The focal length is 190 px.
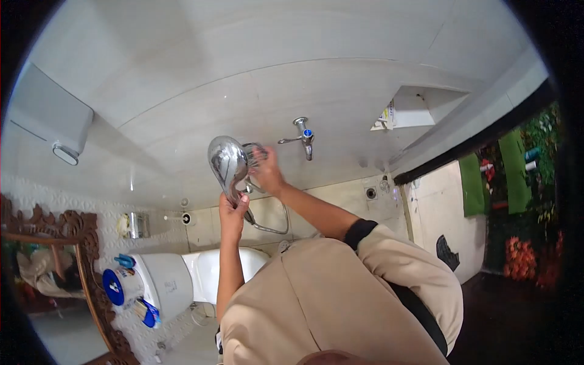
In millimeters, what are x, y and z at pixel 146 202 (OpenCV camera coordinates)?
(-898, 100, 980)

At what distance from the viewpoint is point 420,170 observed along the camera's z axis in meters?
1.05

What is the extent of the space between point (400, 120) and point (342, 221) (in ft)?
1.43

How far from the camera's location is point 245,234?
1.38 meters

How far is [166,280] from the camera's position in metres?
0.75

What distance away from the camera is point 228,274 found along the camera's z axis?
371mm

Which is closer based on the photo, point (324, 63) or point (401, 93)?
point (324, 63)

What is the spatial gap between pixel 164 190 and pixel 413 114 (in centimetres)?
151.2

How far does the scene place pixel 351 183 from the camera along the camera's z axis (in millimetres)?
1395

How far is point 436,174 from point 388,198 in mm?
561

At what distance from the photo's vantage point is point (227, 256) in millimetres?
367

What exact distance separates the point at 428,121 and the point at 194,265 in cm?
139.8

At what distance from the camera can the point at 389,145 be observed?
134.1cm

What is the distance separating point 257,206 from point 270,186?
1.00 meters

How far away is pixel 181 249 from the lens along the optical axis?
1.31 meters

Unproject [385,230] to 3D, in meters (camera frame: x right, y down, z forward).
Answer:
(0.176, 0.075, 0.284)

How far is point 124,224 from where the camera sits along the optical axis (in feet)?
2.34

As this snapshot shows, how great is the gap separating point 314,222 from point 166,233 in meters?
1.23

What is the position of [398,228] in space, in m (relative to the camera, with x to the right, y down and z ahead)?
(0.931, 0.340, 1.286)
